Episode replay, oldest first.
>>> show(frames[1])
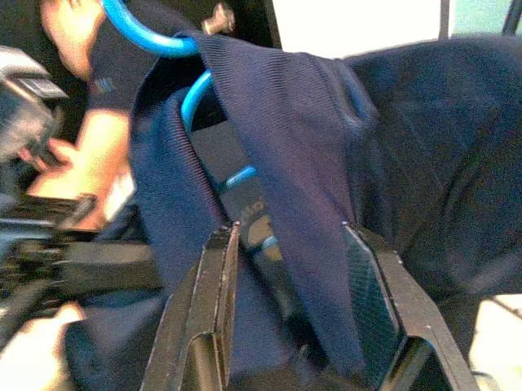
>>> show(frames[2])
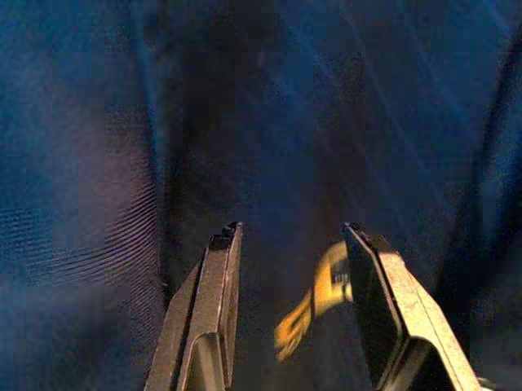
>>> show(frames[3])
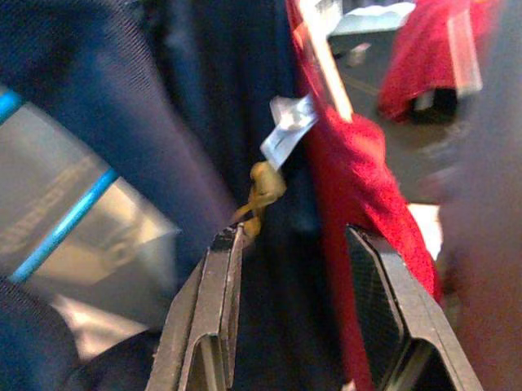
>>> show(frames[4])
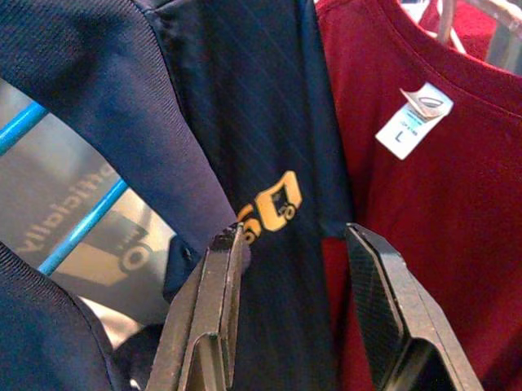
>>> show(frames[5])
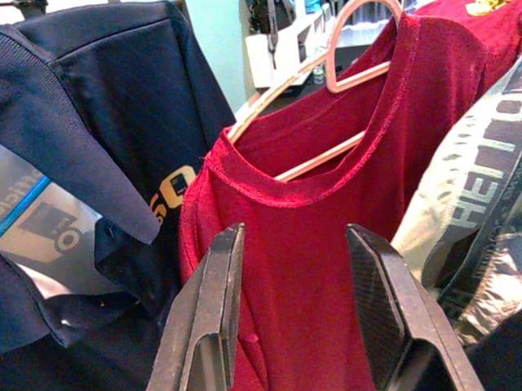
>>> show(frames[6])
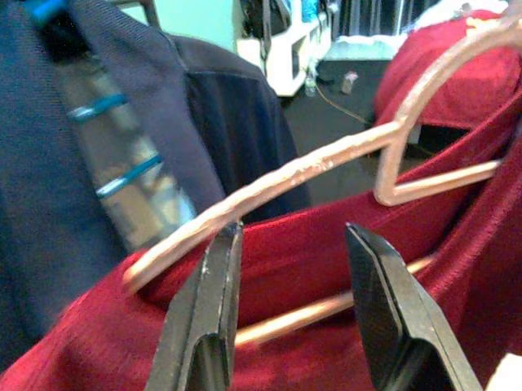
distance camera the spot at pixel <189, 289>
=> 8 cm
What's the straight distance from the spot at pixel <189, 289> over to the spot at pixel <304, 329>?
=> 8 cm
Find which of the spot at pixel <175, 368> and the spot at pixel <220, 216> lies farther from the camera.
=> the spot at pixel <220, 216>
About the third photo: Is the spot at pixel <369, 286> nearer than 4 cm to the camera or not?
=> no
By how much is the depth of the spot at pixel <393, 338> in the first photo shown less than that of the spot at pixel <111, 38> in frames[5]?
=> 19 cm
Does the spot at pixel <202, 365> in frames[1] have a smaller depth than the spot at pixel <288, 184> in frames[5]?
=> yes
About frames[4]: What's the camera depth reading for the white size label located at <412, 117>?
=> 25 cm
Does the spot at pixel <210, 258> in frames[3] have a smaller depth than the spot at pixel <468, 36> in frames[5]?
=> yes
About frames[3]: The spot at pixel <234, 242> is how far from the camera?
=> 9 cm
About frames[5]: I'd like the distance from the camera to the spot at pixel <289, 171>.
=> 26 cm
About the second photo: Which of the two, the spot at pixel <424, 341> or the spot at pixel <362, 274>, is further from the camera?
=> the spot at pixel <362, 274>
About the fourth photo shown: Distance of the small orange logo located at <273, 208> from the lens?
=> 28 cm
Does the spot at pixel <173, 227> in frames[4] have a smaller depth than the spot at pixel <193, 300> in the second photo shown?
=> no
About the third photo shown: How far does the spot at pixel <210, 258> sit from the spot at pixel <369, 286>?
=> 4 cm
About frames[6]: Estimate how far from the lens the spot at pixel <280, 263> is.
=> 12 cm
